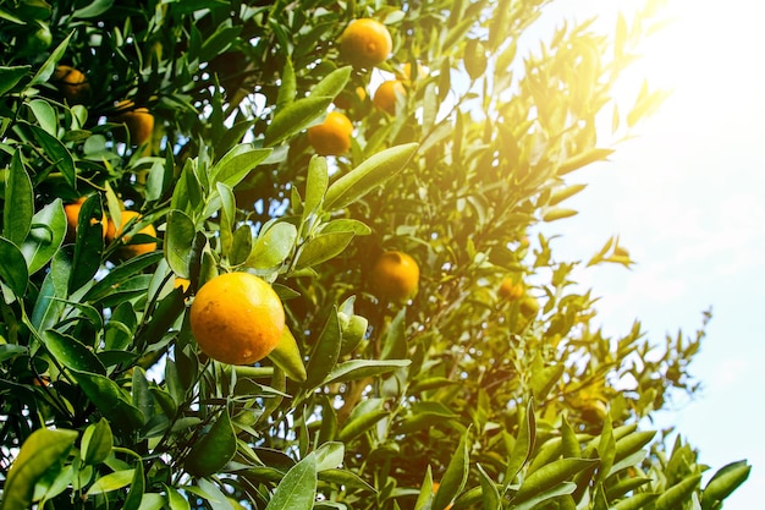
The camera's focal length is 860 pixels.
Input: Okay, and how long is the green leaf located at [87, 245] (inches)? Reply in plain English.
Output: Maybe 3.0 in.
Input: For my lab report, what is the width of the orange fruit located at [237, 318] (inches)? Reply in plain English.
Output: Something like 2.7 in.
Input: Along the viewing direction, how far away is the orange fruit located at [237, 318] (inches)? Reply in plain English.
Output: Somewhere near 23.9 in.
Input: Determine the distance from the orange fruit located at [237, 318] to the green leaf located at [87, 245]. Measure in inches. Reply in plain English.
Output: That's roughly 6.7 in.
